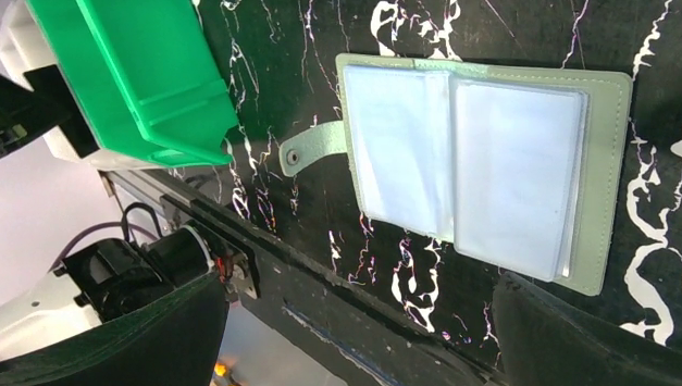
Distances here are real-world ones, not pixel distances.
### Report the point-to-point distance between point (91, 284) and point (640, 261). Round it.
around 46 centimeters

### depth of point (414, 174)
Round it.
around 26 centimeters

### please estimate depth for point (443, 86)
Round it.
around 23 centimeters

